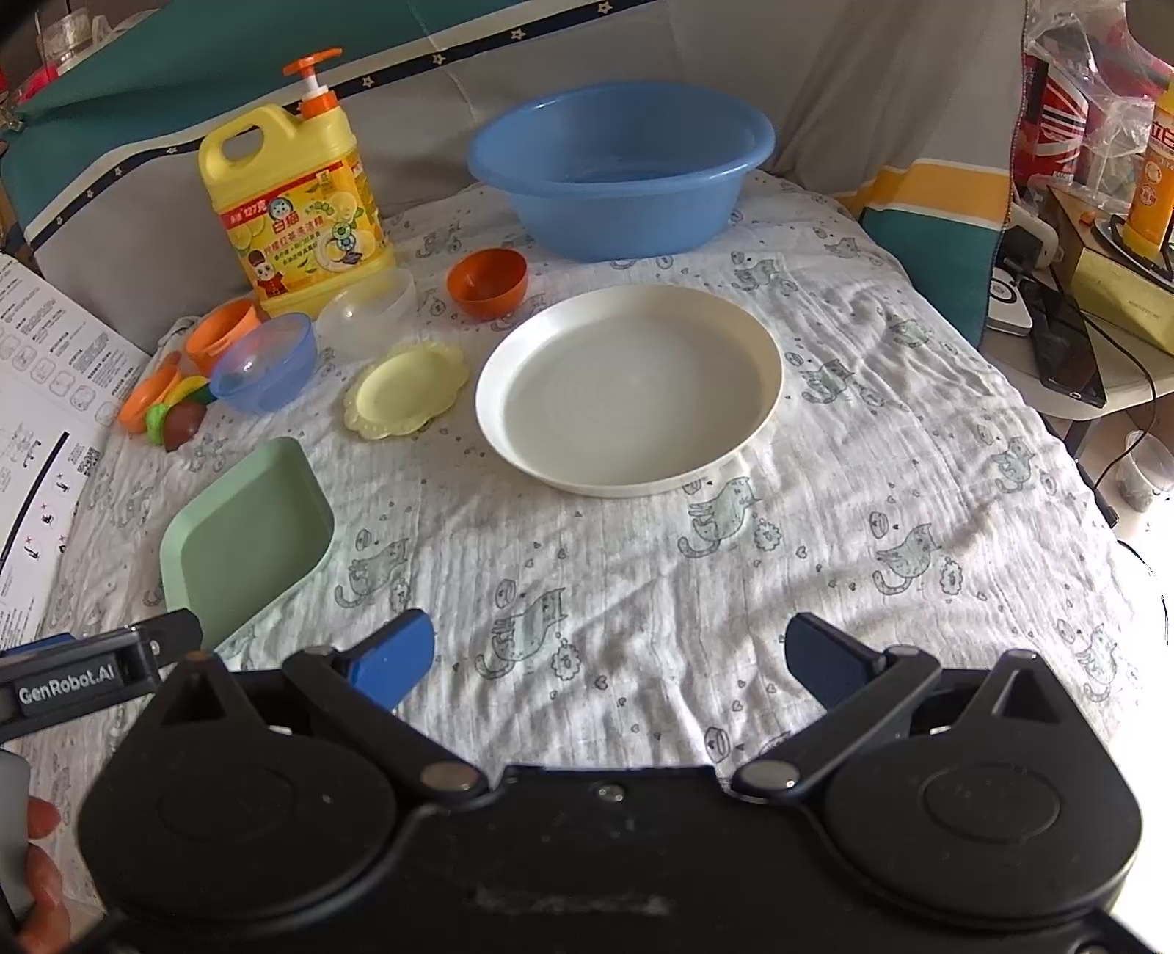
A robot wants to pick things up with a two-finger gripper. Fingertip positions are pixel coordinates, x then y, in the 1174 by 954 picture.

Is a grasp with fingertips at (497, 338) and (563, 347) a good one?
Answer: Yes

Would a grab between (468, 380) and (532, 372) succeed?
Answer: Yes

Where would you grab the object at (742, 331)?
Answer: [[714, 346], [785, 340]]

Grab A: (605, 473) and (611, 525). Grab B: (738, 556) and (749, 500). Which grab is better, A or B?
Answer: A

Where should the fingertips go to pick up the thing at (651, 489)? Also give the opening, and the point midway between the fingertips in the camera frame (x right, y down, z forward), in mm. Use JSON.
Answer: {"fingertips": [[635, 477], [640, 518]], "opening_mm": 27, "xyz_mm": [15, 6, 282]}

